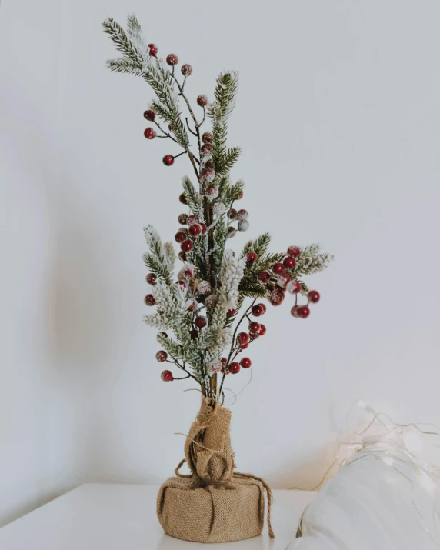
Prompt: Does the burlap wrapped pot seen at column 212, row 487 surpass 190 mm in width?
(A) No (B) Yes
Response: A

Prompt: How long is the decorative branch arrangement seen at column 208, row 231, measured along its longest visible side?
(A) 60 mm (B) 383 mm (C) 111 mm (D) 207 mm
Response: B

